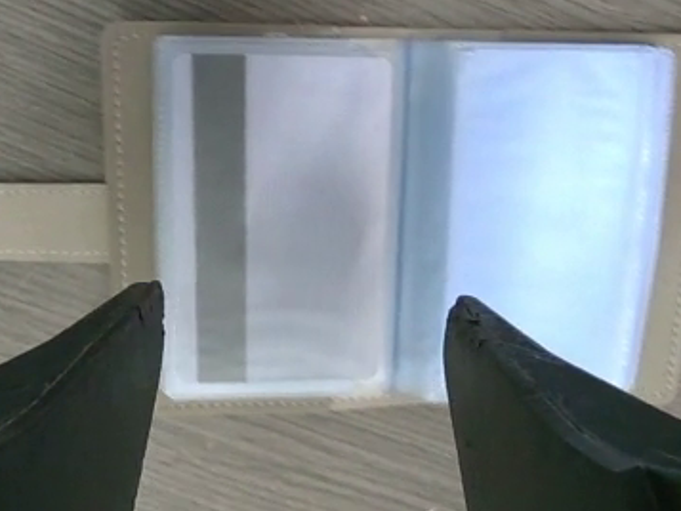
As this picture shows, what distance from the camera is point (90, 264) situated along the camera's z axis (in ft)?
0.651

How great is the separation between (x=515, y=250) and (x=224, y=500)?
111 millimetres

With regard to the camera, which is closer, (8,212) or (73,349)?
(73,349)

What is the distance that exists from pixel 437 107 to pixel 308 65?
36 mm

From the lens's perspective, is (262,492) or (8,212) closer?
(8,212)

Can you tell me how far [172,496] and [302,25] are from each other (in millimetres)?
139

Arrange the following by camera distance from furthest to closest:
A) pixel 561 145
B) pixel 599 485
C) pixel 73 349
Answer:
pixel 561 145
pixel 73 349
pixel 599 485

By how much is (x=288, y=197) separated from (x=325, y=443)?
76mm

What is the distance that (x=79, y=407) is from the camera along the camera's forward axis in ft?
0.320

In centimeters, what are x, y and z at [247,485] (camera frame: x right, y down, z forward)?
(-2.8, 6.7, 22.1)

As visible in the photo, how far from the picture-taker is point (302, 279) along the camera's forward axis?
195 mm

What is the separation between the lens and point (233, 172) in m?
0.189

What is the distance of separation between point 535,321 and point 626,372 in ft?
0.112

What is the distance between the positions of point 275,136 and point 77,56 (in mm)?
54

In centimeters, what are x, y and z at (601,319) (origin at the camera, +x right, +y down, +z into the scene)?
(7.5, 1.8, 21.8)

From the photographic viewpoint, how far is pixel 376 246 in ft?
0.653

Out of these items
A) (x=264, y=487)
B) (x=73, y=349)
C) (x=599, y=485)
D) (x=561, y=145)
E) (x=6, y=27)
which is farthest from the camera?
(x=264, y=487)

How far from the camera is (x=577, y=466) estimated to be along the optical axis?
0.077 m

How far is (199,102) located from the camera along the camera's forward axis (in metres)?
0.185

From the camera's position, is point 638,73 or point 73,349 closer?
point 73,349

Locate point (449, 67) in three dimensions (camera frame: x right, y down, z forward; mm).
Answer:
(28, -48, 191)

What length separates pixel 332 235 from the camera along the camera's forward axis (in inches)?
7.67

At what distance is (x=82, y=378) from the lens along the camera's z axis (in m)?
0.099
